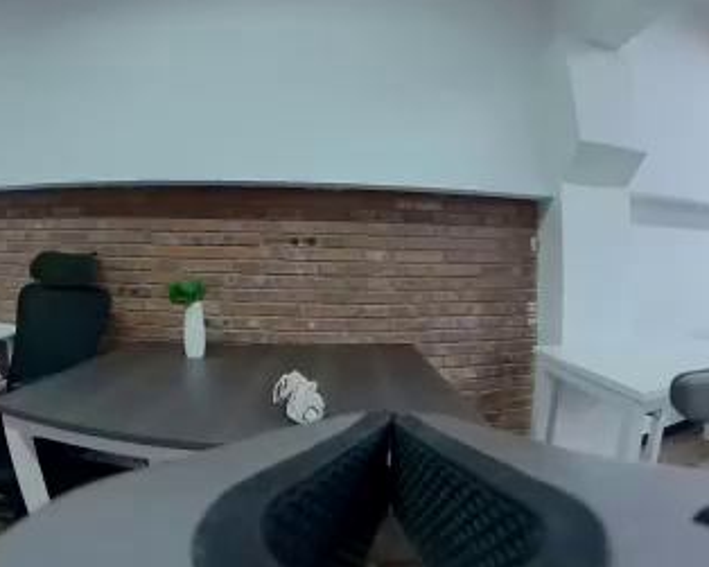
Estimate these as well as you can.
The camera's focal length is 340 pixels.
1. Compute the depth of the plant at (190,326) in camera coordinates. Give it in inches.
47.4 in.
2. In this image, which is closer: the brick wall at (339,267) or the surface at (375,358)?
The surface at (375,358) sits closer.
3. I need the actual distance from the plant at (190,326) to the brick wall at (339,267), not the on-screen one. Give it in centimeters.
About 63.5 cm.
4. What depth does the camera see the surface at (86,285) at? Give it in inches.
Estimated at 52.0 in.
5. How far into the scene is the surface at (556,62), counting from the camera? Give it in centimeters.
120.2 cm, roughly.
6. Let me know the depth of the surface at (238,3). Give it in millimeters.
Estimated at 1235 mm.
